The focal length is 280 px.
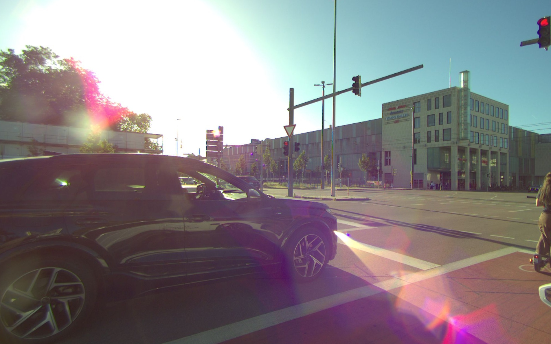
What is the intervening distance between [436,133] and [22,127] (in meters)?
73.3

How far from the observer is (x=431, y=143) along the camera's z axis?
63500mm

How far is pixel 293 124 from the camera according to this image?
1618 centimetres

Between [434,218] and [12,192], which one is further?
[434,218]

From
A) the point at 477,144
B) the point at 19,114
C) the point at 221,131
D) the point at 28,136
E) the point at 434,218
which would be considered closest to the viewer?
the point at 434,218

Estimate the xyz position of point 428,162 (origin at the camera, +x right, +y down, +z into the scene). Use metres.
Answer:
(34.41, -2.03, 63.85)

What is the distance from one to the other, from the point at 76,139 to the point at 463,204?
4716cm

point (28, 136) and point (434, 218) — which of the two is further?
point (28, 136)

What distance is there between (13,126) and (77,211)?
48.4 meters

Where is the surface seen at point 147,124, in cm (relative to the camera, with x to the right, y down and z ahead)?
(-2956, -1060, 6600)

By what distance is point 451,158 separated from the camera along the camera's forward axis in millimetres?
60055

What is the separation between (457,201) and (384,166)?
58060 millimetres

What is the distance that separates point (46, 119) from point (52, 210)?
54.9 meters

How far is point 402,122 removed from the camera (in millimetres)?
69262

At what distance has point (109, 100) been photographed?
2013 inches

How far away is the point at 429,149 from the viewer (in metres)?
63.9

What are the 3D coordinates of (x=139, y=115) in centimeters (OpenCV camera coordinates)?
(-3152, -1258, 6611)

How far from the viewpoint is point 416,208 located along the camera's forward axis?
12625 millimetres

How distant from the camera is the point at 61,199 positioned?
2645 millimetres

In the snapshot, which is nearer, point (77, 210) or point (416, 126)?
point (77, 210)

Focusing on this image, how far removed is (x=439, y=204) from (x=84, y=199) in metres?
16.3

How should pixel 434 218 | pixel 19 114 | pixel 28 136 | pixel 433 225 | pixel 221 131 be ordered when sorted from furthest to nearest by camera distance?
pixel 19 114, pixel 28 136, pixel 221 131, pixel 434 218, pixel 433 225

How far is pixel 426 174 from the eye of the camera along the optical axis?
212 feet
